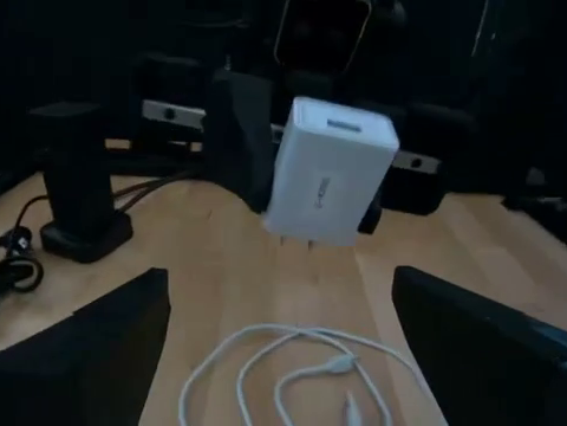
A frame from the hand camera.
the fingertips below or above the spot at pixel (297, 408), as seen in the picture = above
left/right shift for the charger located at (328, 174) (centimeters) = 1.9 to the right
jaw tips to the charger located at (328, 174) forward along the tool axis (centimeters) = 3.6
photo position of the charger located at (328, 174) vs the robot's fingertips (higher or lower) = higher
